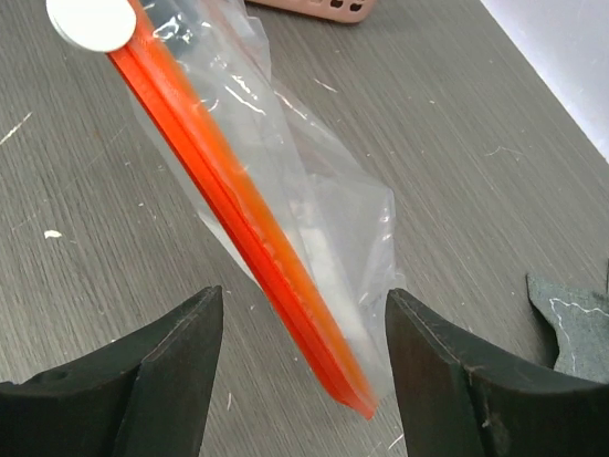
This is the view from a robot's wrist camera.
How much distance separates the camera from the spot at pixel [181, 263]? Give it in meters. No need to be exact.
0.29 meters

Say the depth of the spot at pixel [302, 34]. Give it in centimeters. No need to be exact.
44 centimeters

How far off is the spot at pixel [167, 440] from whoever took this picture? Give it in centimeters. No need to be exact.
9 centimeters

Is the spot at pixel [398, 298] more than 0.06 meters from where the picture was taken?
yes

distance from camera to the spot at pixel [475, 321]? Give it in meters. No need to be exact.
0.35 meters

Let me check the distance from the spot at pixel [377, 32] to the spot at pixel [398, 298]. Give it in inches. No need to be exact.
17 inches

